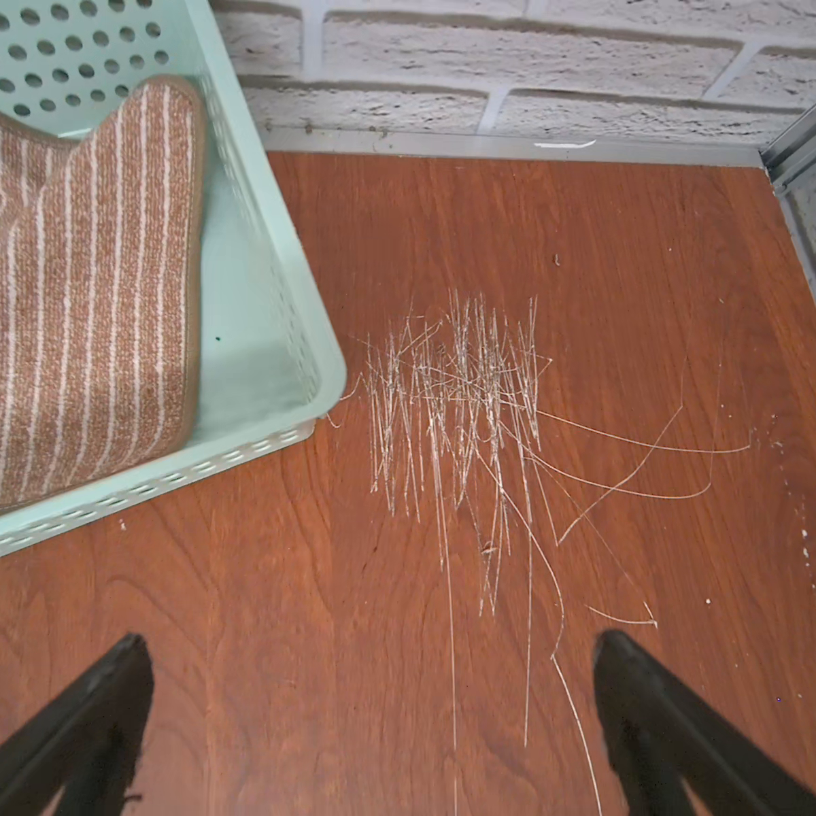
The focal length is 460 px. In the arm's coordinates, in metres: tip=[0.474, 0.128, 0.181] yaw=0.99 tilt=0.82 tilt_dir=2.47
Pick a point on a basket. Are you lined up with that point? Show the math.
Basket: pixel (53, 63)
Spot straight below the gripper: (355, 616)
Error right in the picture: about -0.179 m
Error up in the picture: about 0.268 m
Picture right, in the arm's axes = (cos(yaw), sin(yaw)) = (cos(0.99), sin(0.99)) = (0.549, 0.836)
Picture up, in the arm's axes = (-sin(yaw), cos(yaw)) = (-0.836, 0.549)
Move = error right * picture right + error up * picture up = -0.179 * (0.549, 0.836) + 0.268 * (-0.836, 0.549) = (-0.322, -0.003) m
Goal = tip + move = (0.474, 0.128) + (-0.322, -0.003) = (0.152, 0.125) m
Length of the move = sqrt((-0.322)^2 + (-0.003)^2) = 0.322 m
Lined up (within 0.02 m)? 0.322 >= 0.02, so no
